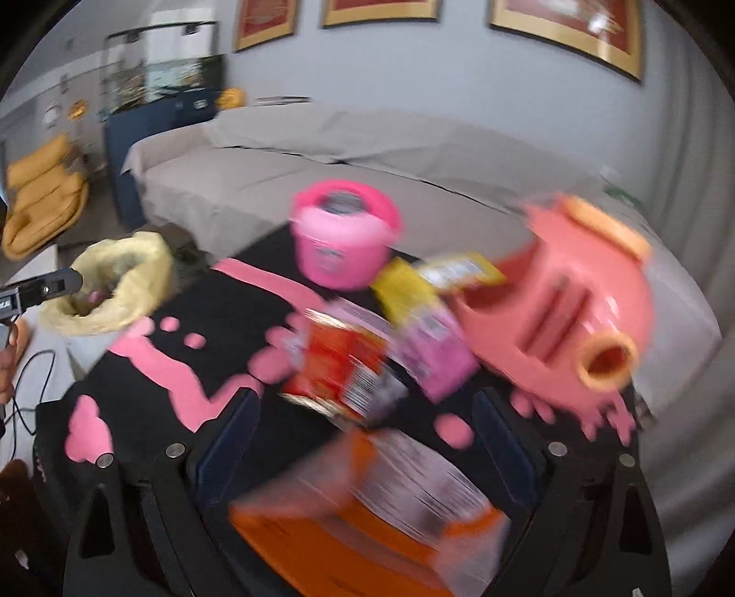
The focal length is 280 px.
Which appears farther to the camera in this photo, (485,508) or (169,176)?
(169,176)

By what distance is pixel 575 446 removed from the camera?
0.19 meters

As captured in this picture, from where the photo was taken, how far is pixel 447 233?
0.67 m

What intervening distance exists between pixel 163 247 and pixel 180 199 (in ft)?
2.79

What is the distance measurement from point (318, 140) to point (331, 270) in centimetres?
115.7

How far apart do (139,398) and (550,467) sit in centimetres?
30.4

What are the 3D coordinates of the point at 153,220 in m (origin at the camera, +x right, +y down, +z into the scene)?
(-1.366, -0.590, 1.372)

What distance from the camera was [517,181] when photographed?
80.0cm

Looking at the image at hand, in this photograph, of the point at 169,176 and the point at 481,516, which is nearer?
the point at 481,516

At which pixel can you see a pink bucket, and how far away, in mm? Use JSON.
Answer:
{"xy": [345, 239], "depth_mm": 282}

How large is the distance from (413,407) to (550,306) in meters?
0.14

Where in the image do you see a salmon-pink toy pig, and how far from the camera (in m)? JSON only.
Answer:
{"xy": [574, 308], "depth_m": 0.169}

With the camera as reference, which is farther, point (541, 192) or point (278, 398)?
point (541, 192)

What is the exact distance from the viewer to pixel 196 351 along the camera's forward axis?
24.7cm

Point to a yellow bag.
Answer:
(115, 285)

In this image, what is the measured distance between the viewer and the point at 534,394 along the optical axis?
224 millimetres

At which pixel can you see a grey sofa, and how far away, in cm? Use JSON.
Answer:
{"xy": [368, 161], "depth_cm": 107.2}

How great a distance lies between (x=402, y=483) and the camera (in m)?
0.16

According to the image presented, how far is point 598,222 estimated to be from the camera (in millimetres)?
156

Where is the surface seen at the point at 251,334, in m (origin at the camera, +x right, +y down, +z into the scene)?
(-0.116, 0.023, 0.271)

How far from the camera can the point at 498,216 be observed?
0.81 m
